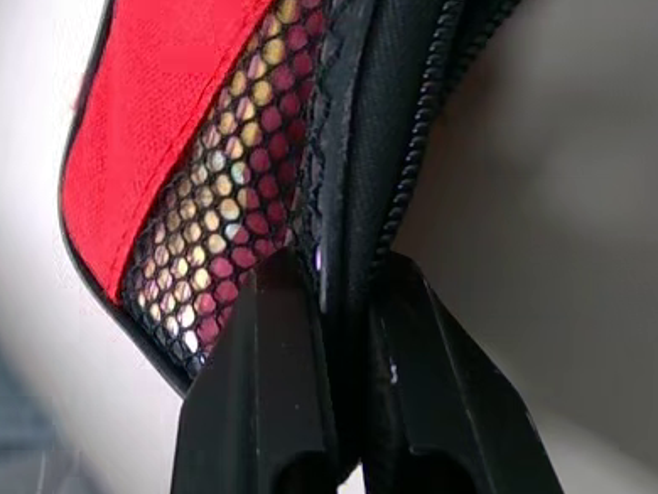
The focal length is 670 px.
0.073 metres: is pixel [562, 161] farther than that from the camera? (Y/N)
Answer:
Y
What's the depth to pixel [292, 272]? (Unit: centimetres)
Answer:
Its depth is about 8.2 centimetres.
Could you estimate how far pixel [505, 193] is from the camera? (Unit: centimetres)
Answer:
I'd say 9.9 centimetres.
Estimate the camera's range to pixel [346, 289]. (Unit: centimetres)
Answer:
Its depth is about 7.8 centimetres.
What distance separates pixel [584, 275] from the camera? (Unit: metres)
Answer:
About 0.093 metres from the camera.
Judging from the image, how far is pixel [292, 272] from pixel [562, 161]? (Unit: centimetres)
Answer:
4.1 centimetres
